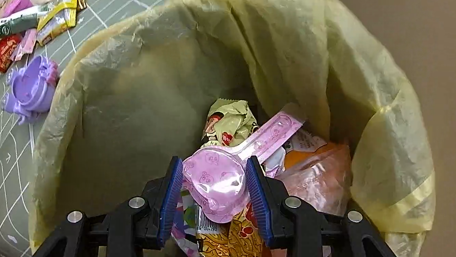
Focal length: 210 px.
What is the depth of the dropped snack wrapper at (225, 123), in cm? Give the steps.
Physical size ≈ 3.5 cm
Edges: (205, 122), (258, 125)
Size in pixels = sqrt((258 - 205)^2 + (125 - 122)^2) = 53 px
Distance from the camera = focal length * physical size / size in pixels = 210 * 3.5 / 53 = 13.9 cm
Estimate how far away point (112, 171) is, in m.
0.116
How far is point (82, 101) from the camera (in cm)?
9.4
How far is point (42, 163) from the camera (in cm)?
7.4
